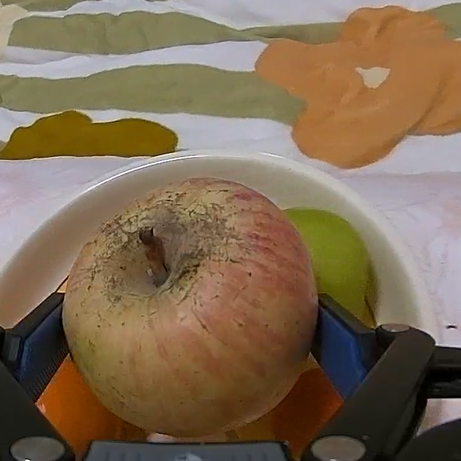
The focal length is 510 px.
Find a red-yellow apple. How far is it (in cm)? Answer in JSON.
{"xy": [191, 296], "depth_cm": 10.4}
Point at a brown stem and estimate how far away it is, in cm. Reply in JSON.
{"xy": [153, 249], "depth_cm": 12.0}
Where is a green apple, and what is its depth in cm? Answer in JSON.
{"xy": [336, 249], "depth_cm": 17.8}
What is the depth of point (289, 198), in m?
0.232
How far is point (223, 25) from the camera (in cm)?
68.2
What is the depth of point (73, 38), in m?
0.756
